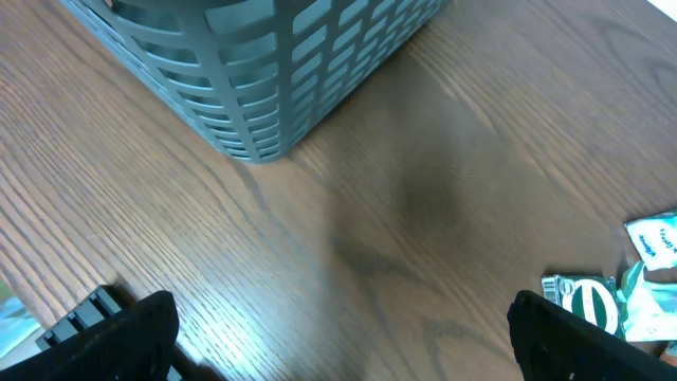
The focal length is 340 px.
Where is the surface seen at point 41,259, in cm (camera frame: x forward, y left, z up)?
(30.5, 26.9, -6.1)

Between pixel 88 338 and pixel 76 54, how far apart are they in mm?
410

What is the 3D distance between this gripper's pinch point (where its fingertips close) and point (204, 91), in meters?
0.15

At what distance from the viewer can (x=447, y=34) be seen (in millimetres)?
421

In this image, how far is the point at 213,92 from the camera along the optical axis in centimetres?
18.8

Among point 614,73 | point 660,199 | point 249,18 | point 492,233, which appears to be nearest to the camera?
point 249,18

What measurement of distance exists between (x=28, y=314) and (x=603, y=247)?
0.56 meters

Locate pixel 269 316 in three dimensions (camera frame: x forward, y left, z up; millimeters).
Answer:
(314, 66, -115)

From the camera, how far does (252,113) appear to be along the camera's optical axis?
0.724 feet

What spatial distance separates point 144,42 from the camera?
165 millimetres

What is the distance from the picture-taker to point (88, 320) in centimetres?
28.3

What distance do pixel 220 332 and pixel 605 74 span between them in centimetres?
53.7

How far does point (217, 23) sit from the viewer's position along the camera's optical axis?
0.14 m

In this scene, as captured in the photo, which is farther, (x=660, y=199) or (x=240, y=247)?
(x=660, y=199)

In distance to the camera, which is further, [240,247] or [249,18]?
[240,247]

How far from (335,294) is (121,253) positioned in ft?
0.66

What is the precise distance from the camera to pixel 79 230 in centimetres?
31.5

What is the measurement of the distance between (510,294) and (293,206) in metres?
0.23

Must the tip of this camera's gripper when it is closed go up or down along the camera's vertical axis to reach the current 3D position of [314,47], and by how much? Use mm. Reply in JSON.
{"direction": "up", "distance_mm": 115}

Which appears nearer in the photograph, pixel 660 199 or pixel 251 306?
pixel 251 306

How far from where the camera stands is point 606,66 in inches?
17.12

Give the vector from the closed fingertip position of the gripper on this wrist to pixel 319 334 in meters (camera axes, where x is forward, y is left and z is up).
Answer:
(0.219, 0.018, -0.098)

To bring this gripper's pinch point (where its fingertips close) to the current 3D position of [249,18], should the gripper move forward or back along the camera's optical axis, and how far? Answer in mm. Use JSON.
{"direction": "forward", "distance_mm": 53}

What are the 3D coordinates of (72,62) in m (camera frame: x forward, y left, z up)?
(0.357, 0.283, 0.135)

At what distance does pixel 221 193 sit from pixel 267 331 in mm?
138

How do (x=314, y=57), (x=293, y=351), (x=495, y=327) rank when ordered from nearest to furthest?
1. (x=314, y=57)
2. (x=293, y=351)
3. (x=495, y=327)

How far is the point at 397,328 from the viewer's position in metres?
0.32
